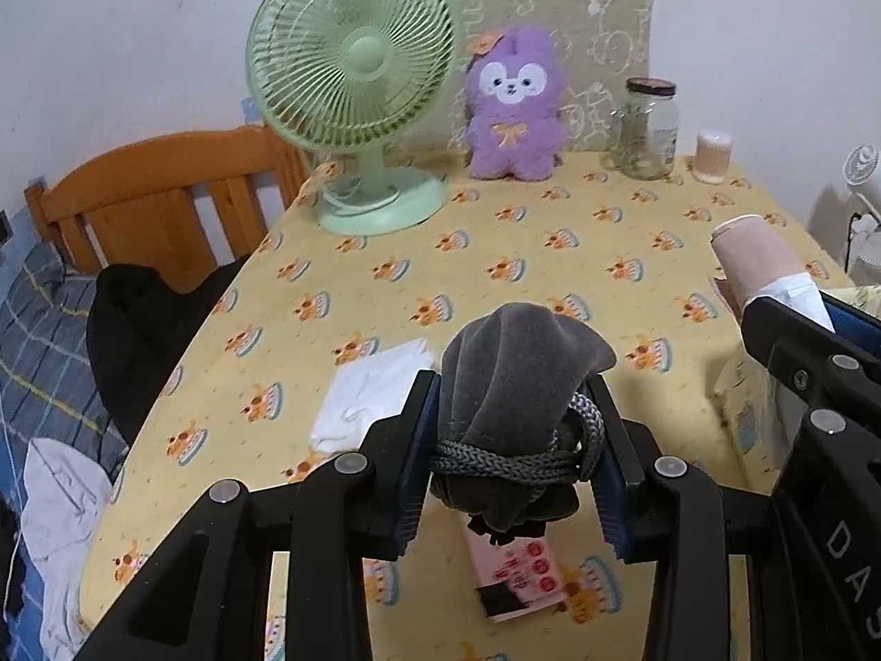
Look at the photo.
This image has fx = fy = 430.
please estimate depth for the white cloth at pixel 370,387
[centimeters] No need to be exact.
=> roughly 24cm
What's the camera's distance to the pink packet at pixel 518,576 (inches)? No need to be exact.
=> roughly 7in
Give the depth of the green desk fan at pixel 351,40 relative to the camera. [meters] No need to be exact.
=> roughly 0.32m
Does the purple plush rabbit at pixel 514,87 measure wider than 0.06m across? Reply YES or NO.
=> YES
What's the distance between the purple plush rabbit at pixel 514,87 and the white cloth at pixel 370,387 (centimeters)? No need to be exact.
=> roughly 44cm
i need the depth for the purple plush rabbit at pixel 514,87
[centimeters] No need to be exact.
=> roughly 54cm
